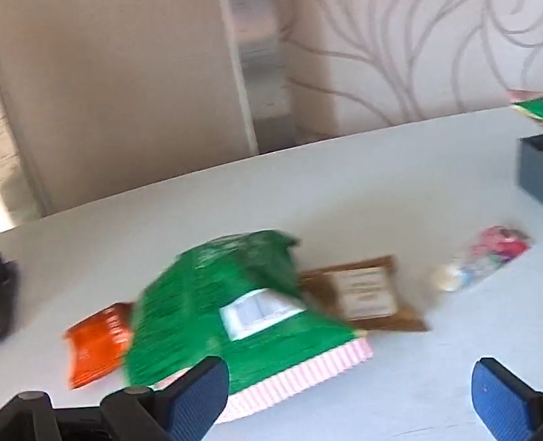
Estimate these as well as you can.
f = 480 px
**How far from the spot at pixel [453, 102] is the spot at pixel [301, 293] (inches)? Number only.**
19.6

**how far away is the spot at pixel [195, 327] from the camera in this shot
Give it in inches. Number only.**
8.3

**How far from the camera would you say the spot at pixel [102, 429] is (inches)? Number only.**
3.4

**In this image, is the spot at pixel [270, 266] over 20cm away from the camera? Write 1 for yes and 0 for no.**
1

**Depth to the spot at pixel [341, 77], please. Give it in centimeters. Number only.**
59.1

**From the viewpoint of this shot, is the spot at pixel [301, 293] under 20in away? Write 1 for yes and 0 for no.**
1

